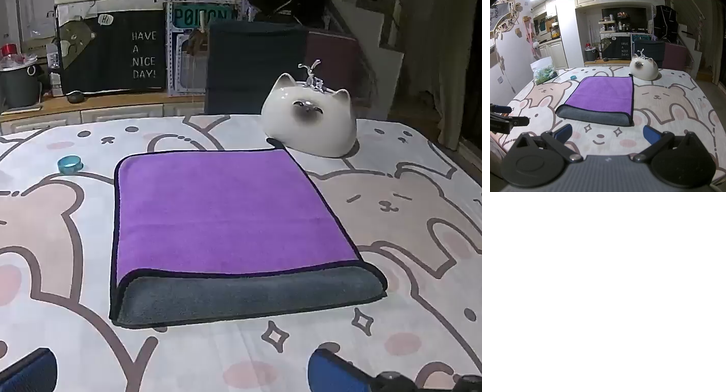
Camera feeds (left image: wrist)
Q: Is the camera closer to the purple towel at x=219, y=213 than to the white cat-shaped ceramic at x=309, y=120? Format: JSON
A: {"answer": true}
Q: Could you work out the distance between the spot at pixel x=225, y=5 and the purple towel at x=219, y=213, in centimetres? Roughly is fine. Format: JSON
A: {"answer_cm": 184}
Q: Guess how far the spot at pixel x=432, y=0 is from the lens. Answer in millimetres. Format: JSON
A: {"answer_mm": 2510}
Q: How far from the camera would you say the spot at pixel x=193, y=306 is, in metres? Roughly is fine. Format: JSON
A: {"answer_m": 0.34}
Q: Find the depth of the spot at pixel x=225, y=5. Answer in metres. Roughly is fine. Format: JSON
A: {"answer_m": 1.96}
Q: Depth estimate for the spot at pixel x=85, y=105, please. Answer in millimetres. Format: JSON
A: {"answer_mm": 2027}
